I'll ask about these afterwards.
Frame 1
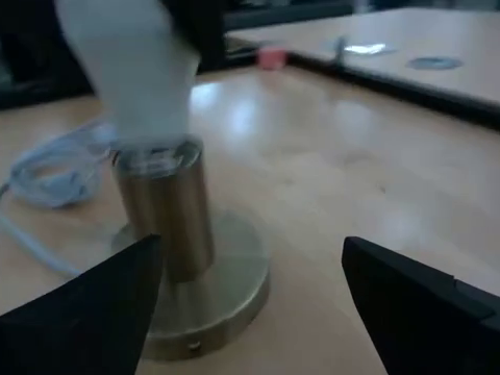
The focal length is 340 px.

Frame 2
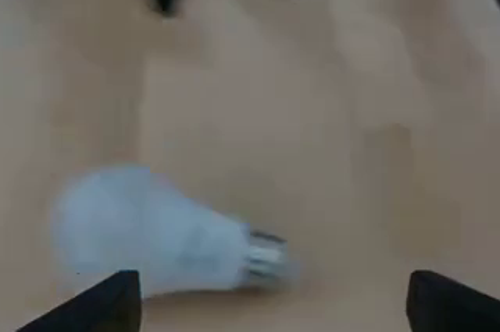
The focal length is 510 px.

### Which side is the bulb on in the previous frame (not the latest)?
Left

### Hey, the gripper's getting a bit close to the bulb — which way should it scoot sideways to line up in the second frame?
Left

